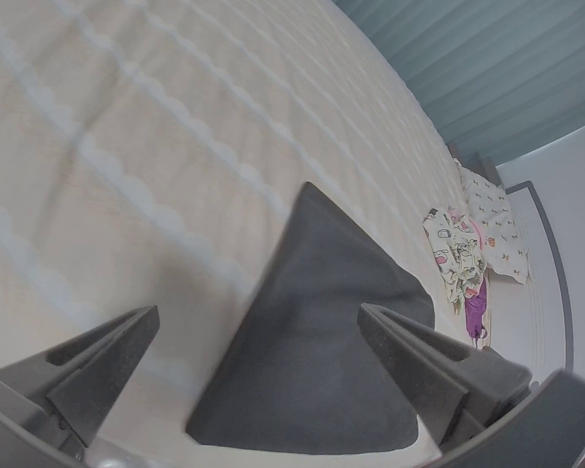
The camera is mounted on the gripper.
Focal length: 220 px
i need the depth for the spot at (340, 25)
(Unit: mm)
~560 mm.
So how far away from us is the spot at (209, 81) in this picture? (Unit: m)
~0.171 m.
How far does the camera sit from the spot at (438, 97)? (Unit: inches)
~46.7 in.
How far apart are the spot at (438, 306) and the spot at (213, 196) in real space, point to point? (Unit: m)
~0.492 m.
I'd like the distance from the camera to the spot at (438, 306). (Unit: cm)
~42.3 cm.
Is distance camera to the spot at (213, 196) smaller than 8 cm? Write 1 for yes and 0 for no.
0
